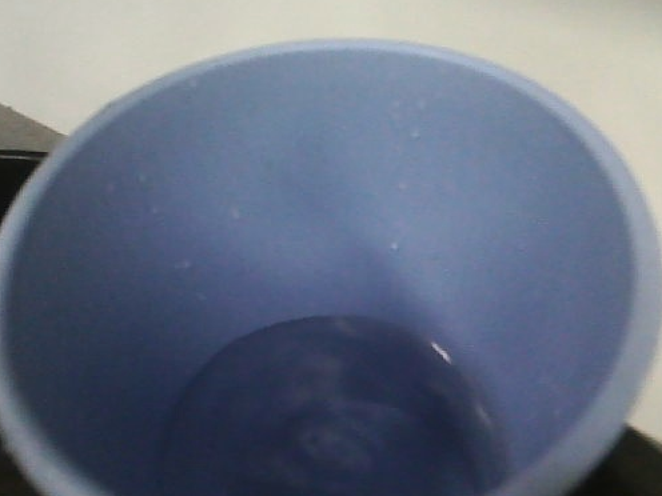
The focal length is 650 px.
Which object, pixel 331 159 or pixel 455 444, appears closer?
pixel 455 444

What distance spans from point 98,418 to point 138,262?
0.086ft

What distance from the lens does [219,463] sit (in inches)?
3.24

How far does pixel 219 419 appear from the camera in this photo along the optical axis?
0.09m

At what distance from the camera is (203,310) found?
0.12 metres

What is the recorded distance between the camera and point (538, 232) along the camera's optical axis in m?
0.10

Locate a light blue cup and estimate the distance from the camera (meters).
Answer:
[310,290], 0.136 meters

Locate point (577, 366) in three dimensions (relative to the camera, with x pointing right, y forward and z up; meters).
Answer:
(0.034, 0.090, -0.016)

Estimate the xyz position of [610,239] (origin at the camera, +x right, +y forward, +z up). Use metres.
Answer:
(0.039, 0.092, 0.001)

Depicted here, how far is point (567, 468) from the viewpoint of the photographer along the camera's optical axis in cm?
6.8

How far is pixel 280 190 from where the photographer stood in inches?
4.79

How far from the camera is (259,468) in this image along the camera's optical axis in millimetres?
113

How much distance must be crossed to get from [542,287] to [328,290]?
0.155ft

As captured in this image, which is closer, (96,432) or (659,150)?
(96,432)

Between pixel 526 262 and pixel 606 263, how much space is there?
0.058ft

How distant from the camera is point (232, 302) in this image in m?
0.13

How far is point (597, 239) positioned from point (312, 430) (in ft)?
0.22
